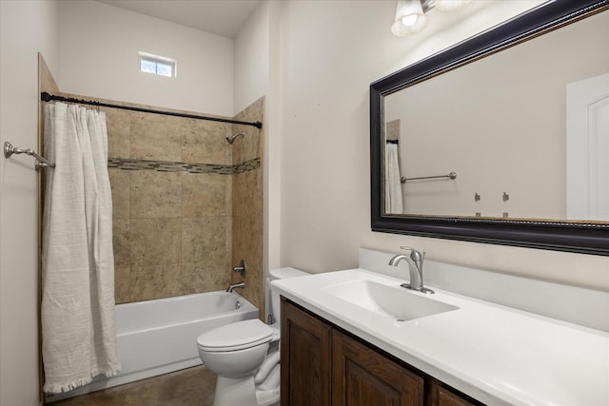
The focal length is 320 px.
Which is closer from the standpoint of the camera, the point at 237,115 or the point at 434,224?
the point at 434,224

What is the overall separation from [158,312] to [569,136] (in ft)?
9.98

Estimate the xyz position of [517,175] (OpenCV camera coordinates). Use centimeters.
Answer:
(70, -9, 105)

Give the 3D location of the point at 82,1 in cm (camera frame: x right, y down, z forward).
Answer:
(-183, -166, 264)

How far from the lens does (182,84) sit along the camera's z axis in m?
3.06

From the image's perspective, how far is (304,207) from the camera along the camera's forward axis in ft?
7.30

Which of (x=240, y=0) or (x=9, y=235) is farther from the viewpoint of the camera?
(x=240, y=0)

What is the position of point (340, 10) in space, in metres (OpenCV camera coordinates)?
(0.21, -1.11, 1.85)

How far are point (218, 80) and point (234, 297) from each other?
2.16 metres

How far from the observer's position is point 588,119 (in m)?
0.89

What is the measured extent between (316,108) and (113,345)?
6.64ft

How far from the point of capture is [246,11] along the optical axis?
281cm

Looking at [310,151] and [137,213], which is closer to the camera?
[310,151]

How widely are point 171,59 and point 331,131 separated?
2.01 metres

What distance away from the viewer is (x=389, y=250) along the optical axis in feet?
5.00

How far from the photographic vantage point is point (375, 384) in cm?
86

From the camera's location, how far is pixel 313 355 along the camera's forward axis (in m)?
1.13

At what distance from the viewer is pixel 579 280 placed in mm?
900

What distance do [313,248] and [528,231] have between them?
1304mm

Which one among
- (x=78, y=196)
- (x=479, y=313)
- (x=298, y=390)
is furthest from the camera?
(x=78, y=196)

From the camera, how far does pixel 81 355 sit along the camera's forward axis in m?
1.94

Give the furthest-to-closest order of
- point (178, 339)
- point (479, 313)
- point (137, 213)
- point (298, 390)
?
point (137, 213), point (178, 339), point (298, 390), point (479, 313)

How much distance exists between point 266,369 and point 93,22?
305cm
